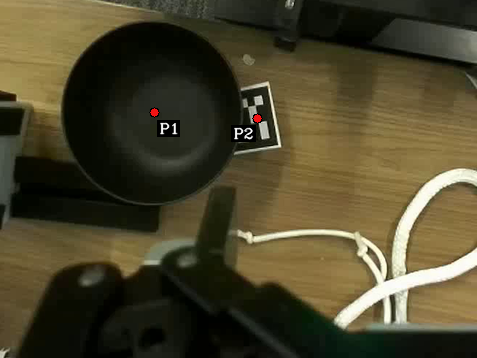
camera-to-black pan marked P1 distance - 56.6 cm
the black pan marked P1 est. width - 17.2 cm
